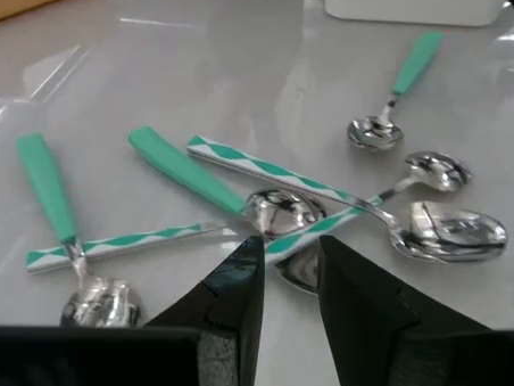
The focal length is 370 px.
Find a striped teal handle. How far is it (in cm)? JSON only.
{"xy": [210, 150], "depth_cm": 25.9}
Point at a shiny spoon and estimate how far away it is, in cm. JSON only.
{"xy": [105, 304], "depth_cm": 18.3}
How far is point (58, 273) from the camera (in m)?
0.211
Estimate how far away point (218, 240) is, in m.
0.224
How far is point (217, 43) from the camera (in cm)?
38.0
